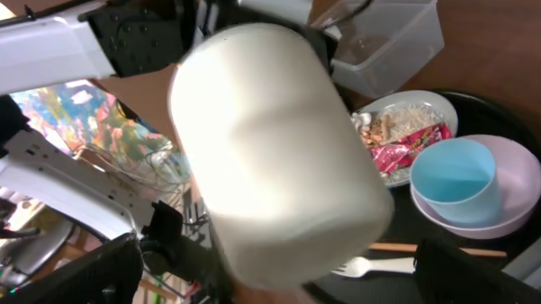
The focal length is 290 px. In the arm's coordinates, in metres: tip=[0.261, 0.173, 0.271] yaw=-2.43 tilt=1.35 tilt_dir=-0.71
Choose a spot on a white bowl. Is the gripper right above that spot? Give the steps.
White bowl: pixel (515, 175)
Where the gripper would land: (278, 249)
Error right in the image ≈ 0.130 m
Error up in the image ≈ 0.163 m
Image right, in the arm's axes = (cos(yaw), sin(yaw)) = (cos(-2.43), sin(-2.43)) = (-0.757, -0.653)
Image up, in the arm's axes = (-sin(yaw), cos(yaw)) = (0.653, -0.757)
Move = error right × image right + error up × image up = 0.130 × (-0.757, -0.653) + 0.163 × (0.653, -0.757) = (0.008, -0.208) m
New position = tip + move = (0.261, 0.173) + (0.008, -0.208) = (0.269, -0.035) m
Length of the move = √(0.008² + (-0.208)²) = 0.208 m
Lined up (within 0.02 m)? 0.208 ≥ 0.02, so no
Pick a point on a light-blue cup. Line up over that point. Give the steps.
Light-blue cup: pixel (453, 179)
Where the gripper would land: (278, 249)
Error right in the image ≈ 0.074 m
Error up in the image ≈ 0.162 m
Image right, in the arm's axes = (cos(yaw), sin(yaw)) = (cos(-2.43), sin(-2.43)) = (-0.757, -0.653)
Image up, in the arm's axes = (-sin(yaw), cos(yaw)) = (0.653, -0.757)
Move = error right × image right + error up × image up = 0.074 × (-0.757, -0.653) + 0.162 × (0.653, -0.757) = (0.050, -0.171) m
New position = tip + move = (0.261, 0.173) + (0.050, -0.171) = (0.311, 0.002) m
Length of the move = √(0.050² + (-0.171)²) = 0.178 m
Lined up before the move (within 0.02 m)? 0.178 ≥ 0.02, so no
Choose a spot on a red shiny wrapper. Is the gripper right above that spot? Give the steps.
Red shiny wrapper: pixel (408, 147)
Where the gripper would land: (278, 249)
Error right in the image ≈ 0.047 m
Error up in the image ≈ 0.257 m
Image right, in the arm's axes = (cos(yaw), sin(yaw)) = (cos(-2.43), sin(-2.43)) = (-0.757, -0.653)
Image up, in the arm's axes = (-sin(yaw), cos(yaw)) = (0.653, -0.757)
Move = error right × image right + error up × image up = 0.047 × (-0.757, -0.653) + 0.257 × (0.653, -0.757) = (0.132, -0.225) m
New position = tip + move = (0.261, 0.173) + (0.132, -0.225) = (0.393, -0.052) m
Length of the move = √(0.132² + (-0.225)²) = 0.261 m
Lined up (within 0.02 m)? 0.261 ≥ 0.02, so no
